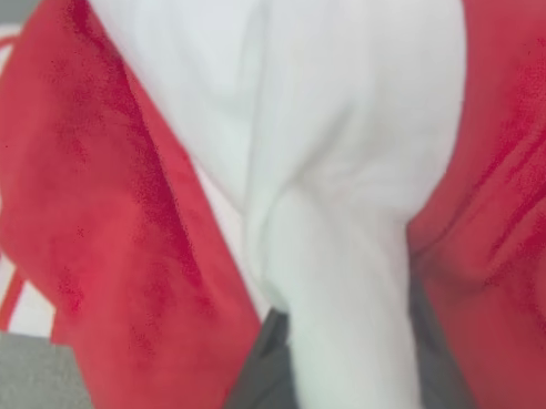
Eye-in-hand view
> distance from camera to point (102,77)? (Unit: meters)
~0.134 m
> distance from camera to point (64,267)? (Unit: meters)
~0.129 m
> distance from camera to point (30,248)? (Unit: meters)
~0.130 m
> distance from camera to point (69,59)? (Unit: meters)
~0.135 m
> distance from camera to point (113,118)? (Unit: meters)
~0.132 m
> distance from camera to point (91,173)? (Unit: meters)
~0.130 m
